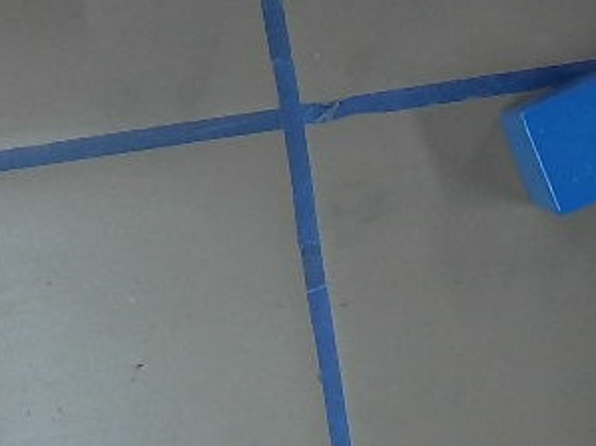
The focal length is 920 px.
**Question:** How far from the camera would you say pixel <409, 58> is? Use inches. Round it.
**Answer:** about 18 inches

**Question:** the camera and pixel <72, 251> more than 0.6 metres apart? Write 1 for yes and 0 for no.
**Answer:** 0

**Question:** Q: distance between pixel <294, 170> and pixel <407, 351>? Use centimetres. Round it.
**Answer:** about 11 centimetres

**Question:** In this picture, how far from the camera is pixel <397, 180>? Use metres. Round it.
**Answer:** about 0.45 metres

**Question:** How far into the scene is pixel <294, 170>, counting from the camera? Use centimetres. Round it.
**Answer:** about 45 centimetres

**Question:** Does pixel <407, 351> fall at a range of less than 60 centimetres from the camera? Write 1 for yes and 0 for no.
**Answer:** 1

